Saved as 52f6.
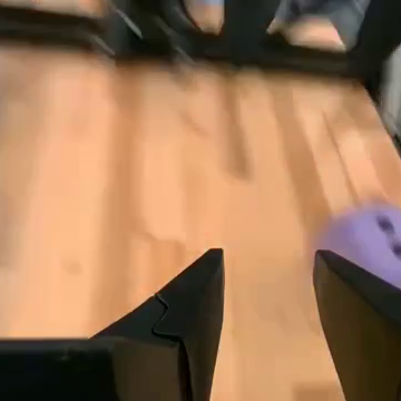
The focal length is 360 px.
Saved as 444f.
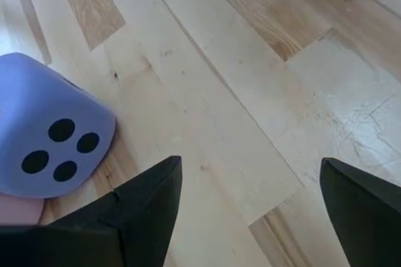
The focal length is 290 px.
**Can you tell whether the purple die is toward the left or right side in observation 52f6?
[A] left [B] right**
[B]

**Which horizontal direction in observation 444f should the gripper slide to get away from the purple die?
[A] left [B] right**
[B]

